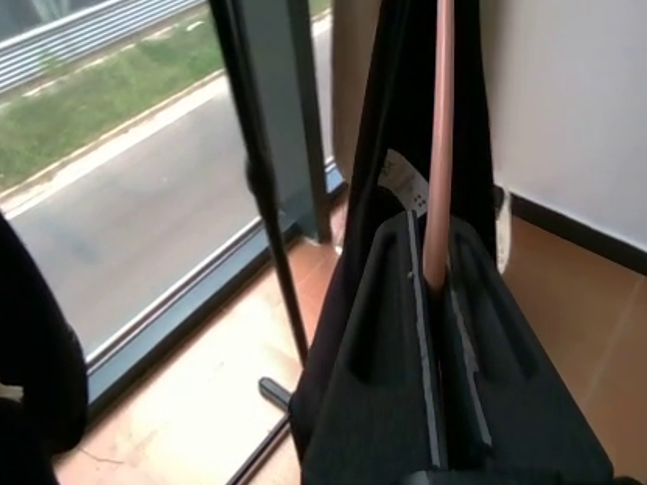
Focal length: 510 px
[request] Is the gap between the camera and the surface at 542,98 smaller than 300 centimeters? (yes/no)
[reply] Yes
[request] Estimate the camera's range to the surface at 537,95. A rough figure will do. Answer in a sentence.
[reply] The z-distance from the camera to the surface at 537,95 is 126 centimeters.
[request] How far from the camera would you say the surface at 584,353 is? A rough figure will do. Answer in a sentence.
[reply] From the viewpoint of this photo, the surface at 584,353 is 128 centimeters away.
